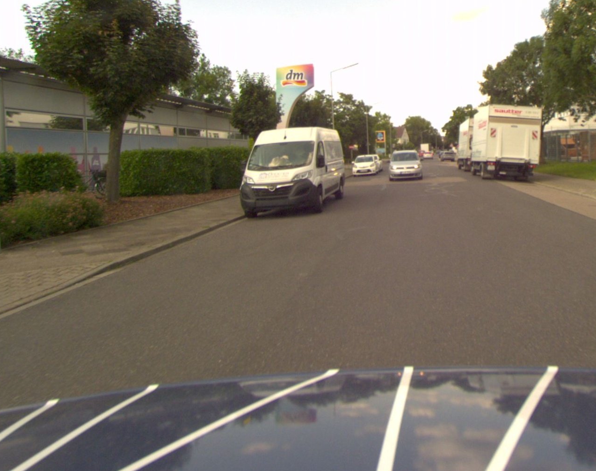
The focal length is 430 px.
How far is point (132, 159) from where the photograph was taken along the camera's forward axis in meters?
17.9

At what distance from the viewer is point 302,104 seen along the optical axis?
117 feet

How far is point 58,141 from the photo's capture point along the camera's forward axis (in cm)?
2035

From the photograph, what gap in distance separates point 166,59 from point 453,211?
946 cm

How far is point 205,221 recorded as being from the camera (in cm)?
1241

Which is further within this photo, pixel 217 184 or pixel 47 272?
pixel 217 184

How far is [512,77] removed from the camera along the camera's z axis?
90.3 feet

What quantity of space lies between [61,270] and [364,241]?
481cm

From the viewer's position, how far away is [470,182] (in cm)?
1918

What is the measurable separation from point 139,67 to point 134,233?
4.74m

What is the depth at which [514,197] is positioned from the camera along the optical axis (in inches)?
521

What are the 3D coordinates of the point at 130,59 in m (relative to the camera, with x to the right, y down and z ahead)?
(-4.78, -5.29, 13.58)

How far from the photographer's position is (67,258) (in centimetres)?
891

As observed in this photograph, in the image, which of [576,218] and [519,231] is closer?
[519,231]

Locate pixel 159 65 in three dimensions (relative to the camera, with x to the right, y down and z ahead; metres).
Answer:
(-3.86, -4.98, 13.12)

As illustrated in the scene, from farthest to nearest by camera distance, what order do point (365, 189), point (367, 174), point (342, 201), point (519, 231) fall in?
point (367, 174) → point (365, 189) → point (342, 201) → point (519, 231)

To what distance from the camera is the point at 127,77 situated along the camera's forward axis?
12510 mm

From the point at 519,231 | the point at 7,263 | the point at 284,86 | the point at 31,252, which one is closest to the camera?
the point at 519,231

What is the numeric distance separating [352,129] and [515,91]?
33.1 meters

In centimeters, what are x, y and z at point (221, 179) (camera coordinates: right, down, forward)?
(-312, -256, 2011)

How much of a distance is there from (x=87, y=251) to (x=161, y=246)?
47.6 inches

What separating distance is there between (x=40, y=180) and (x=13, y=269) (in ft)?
13.2
